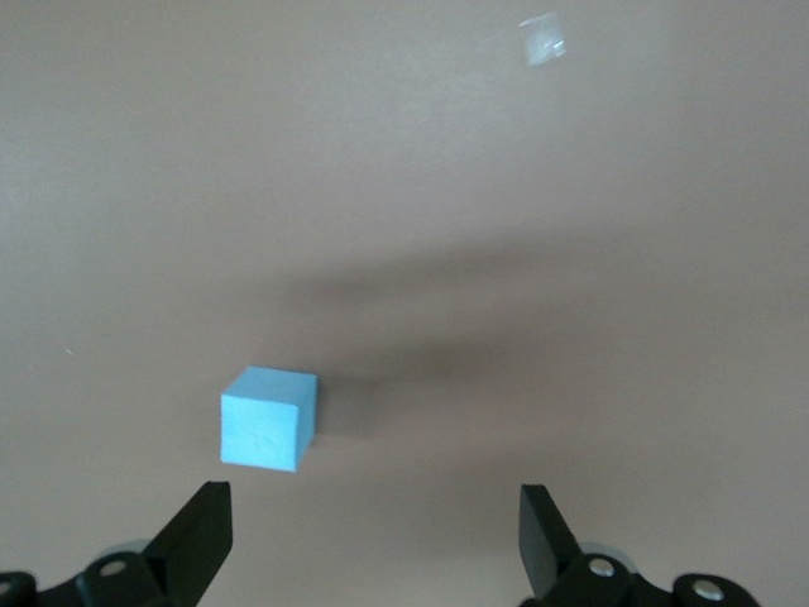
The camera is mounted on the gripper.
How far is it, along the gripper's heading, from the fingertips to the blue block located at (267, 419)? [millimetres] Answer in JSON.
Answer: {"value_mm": 218}
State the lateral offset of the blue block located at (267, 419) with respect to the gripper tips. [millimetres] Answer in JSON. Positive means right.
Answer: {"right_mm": -101}
